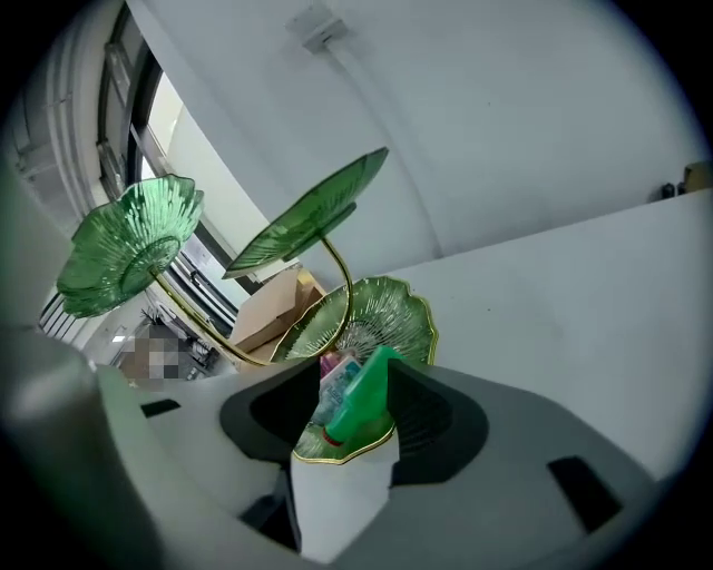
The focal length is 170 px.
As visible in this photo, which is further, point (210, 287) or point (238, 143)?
point (210, 287)

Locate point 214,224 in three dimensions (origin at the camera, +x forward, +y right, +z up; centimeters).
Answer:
(97.5, -98.4, 39.8)

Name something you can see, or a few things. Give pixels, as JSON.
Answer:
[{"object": "small green bottle", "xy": [362, 400]}]

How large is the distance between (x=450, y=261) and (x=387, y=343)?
0.591 feet

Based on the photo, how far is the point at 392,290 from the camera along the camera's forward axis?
227 millimetres

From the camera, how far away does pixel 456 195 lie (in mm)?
279

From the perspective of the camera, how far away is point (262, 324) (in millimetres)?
395

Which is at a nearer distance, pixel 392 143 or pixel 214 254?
pixel 392 143

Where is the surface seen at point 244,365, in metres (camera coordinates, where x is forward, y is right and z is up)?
(0.500, -0.381, -0.305)

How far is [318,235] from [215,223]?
51.67 inches

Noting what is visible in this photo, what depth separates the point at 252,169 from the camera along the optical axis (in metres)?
0.328

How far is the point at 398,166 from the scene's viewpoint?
27.8 cm

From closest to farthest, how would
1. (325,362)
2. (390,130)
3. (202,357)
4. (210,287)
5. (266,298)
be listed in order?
(325,362)
(390,130)
(266,298)
(210,287)
(202,357)

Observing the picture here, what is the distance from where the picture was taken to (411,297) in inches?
7.45

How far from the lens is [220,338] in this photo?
14.0 cm

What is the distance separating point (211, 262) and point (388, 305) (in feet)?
5.520

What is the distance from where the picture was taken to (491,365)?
0.419 feet

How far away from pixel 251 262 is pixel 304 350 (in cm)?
20.8
